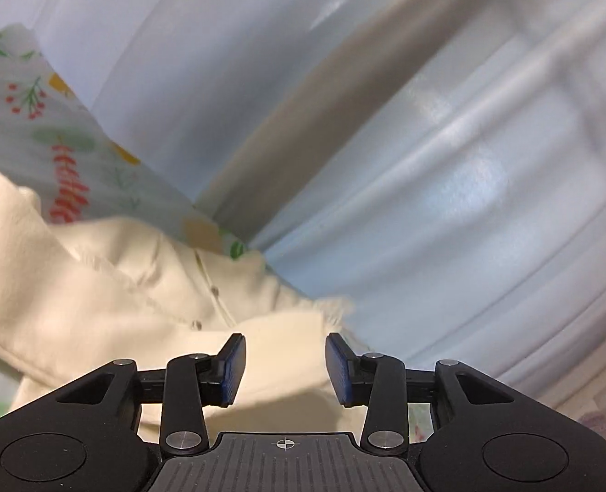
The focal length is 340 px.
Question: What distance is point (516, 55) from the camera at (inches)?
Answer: roughly 12.9 inches

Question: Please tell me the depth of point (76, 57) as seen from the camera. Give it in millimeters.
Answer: roughly 367 millimeters

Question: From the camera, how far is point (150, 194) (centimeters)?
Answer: roughly 37.3 centimeters

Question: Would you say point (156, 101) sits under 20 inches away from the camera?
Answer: yes

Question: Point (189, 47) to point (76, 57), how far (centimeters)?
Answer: roughly 19.2 centimeters

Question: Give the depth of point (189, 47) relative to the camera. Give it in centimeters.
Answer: roughly 36.0 centimeters

